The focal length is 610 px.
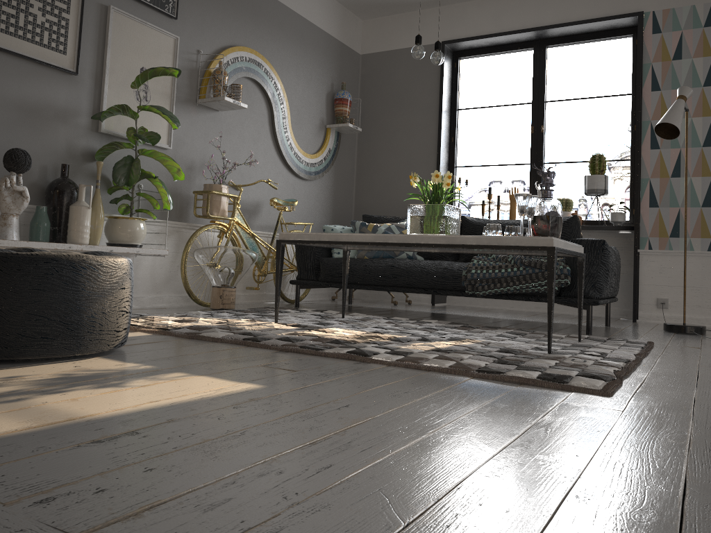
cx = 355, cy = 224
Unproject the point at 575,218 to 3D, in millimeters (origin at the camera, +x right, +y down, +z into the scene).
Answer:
(1578, -40, 4410)

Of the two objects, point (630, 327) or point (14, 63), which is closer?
point (14, 63)

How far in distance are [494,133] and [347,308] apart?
34.6 m

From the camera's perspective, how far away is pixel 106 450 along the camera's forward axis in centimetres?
109

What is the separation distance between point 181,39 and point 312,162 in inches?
70.2

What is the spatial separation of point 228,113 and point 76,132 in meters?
1.38

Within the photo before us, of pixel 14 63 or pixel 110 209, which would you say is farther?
pixel 110 209

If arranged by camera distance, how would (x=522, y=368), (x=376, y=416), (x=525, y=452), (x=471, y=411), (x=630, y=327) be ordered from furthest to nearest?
1. (x=630, y=327)
2. (x=522, y=368)
3. (x=471, y=411)
4. (x=376, y=416)
5. (x=525, y=452)

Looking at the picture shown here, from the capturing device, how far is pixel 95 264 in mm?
2008

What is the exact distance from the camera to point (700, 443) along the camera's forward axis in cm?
133

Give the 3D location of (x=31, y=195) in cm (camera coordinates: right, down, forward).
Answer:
(-180, -16, 342)

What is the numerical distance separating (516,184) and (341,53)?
32.2m

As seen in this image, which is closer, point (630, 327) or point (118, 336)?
point (118, 336)

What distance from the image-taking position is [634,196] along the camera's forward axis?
5.12 meters

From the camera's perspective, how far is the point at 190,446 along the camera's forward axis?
112 cm

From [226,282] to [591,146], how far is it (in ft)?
113

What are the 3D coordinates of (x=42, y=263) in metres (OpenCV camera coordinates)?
(-0.96, 0.12, 1.88)

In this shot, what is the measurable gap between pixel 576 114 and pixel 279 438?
37.3 m

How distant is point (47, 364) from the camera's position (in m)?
1.87

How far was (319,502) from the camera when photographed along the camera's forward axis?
889mm

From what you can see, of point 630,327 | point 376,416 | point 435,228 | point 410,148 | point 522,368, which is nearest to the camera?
point 376,416

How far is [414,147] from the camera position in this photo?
6.22 metres

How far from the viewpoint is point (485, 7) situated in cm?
596
